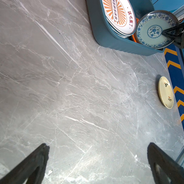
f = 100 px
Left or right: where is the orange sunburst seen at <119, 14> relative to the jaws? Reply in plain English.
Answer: The orange sunburst seen at <119, 14> lies to the gripper's right.
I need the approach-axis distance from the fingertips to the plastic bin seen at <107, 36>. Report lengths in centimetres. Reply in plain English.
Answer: The approach depth from the fingertips to the plastic bin seen at <107, 36> is about 23.1 cm.
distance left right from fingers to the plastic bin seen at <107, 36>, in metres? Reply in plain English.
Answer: For the fingers to line up with the plastic bin seen at <107, 36>, the hand should shift 0.028 m right.
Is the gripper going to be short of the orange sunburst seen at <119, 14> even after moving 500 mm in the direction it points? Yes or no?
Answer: No
